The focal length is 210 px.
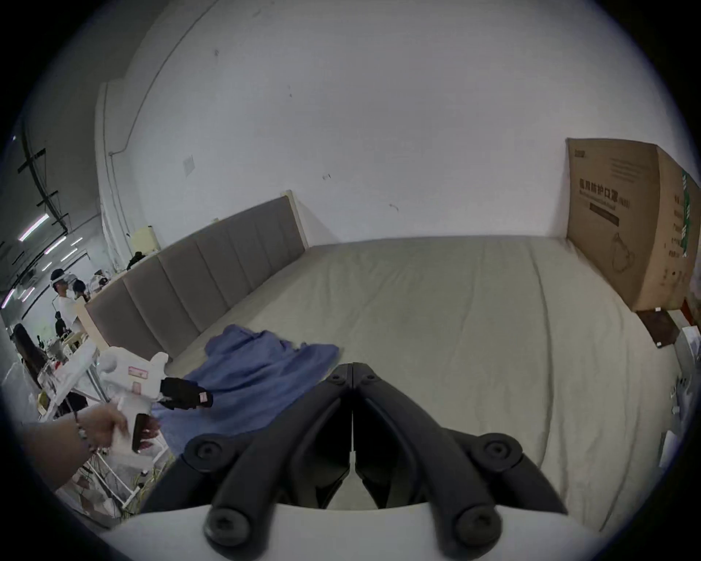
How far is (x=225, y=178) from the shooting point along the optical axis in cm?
127.7

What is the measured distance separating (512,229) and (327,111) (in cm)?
107.9

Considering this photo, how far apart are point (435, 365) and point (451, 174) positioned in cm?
82.6

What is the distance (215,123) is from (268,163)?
2.208 ft

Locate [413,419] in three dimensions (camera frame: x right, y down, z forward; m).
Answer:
(0.022, 0.049, 0.060)

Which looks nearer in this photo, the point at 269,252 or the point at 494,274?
the point at 494,274

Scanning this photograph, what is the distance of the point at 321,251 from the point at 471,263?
2.537 ft

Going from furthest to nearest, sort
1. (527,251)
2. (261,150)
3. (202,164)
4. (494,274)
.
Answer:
(202,164), (261,150), (527,251), (494,274)

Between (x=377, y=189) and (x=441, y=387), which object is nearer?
(x=441, y=387)

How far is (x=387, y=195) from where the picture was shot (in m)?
0.960

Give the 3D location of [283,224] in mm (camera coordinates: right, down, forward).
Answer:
(-371, -317, 1091)

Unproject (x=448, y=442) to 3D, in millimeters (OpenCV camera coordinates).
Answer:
(30, 49, 46)

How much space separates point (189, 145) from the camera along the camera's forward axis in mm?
1225

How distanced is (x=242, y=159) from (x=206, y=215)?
81.9 centimetres

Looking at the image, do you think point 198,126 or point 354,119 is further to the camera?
point 198,126

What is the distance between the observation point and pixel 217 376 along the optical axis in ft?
1.451

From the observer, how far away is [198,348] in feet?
1.909

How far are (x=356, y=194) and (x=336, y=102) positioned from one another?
1.669ft

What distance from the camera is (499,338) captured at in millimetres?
359

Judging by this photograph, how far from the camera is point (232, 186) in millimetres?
1295

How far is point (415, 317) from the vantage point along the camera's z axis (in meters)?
0.494

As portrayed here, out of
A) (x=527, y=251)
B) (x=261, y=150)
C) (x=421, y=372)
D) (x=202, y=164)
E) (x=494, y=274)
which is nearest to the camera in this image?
(x=421, y=372)

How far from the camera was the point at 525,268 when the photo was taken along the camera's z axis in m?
0.534
